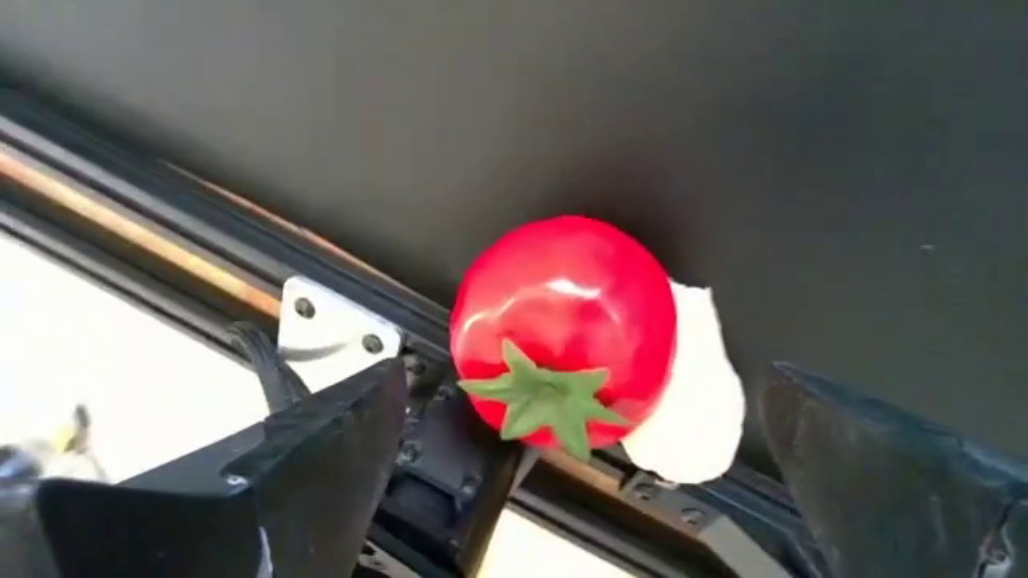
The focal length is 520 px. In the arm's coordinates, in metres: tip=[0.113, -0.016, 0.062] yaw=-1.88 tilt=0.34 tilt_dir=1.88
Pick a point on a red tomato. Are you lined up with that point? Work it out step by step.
Red tomato: at (566, 302)
Going straight down, the gripper lands at: (587, 318)
Gap right in the image ≈ -0.006 m
Gap up in the image ≈ 0.002 m
Image right, in the arm's axes = (cos(yaw), sin(yaw)) = (cos(-1.88), sin(-1.88)) = (-0.304, -0.953)
Image up, in the arm's axes = (-sin(yaw), cos(yaw)) = (0.953, -0.304)
Move = gap right * image right + gap up * image up = -0.006 * (-0.304, -0.953) + 0.002 * (0.953, -0.304) = (0.004, 0.005) m
Target = tip + move = (0.113, -0.016) + (0.004, 0.005) = (0.117, -0.011) m
Distance to move = sqrt(0.004^2 + 0.005^2) = 0.006 m
Lined up (within 0.02 m)? 0.006 < 0.02, so yes
